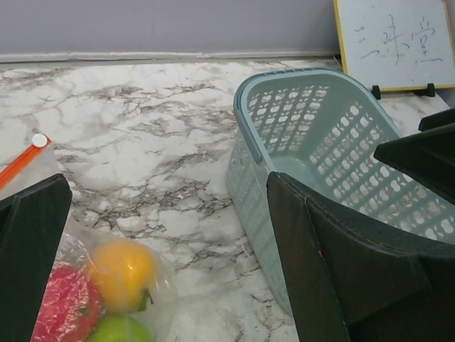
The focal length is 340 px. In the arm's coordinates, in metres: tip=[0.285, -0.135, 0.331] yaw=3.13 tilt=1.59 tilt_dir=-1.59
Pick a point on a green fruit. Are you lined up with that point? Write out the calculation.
Green fruit: at (116, 328)
Going straight down, the gripper lands at: (142, 322)
Error right in the image ~ -0.025 m
Error up in the image ~ -0.008 m
Image right, in the arm's axes = (cos(yaw), sin(yaw)) = (cos(3.13), sin(3.13)) = (-1.000, 0.012)
Image up, in the arm's axes = (-sin(yaw), cos(yaw)) = (-0.012, -1.000)
Move = error right * image right + error up * image up = -0.025 * (-1.000, 0.012) + (-0.008) * (-0.012, -1.000) = (0.025, 0.008) m
Goal = tip + move = (0.285, -0.135) + (0.025, 0.008) = (0.310, -0.127) m
Length of the move = sqrt(0.025**2 + 0.008**2) = 0.026 m
Lined up (within 0.02 m)? 0.026 >= 0.02, so no
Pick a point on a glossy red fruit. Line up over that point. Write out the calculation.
Glossy red fruit: at (70, 311)
Going straight down, the gripper lands at: (142, 322)
Error right in the image ~ -0.066 m
Error up in the image ~ -0.002 m
Image right, in the arm's axes = (cos(yaw), sin(yaw)) = (cos(3.13), sin(3.13)) = (-1.000, 0.012)
Image up, in the arm's axes = (-sin(yaw), cos(yaw)) = (-0.012, -1.000)
Move = error right * image right + error up * image up = -0.066 * (-1.000, 0.012) + (-0.002) * (-0.012, -1.000) = (0.066, 0.001) m
Goal = tip + move = (0.285, -0.135) + (0.066, 0.001) = (0.351, -0.134) m
Length of the move = sqrt(0.066**2 + 0.001**2) = 0.066 m
Lined up to begin with (within 0.02 m)? 0.066 >= 0.02, so no
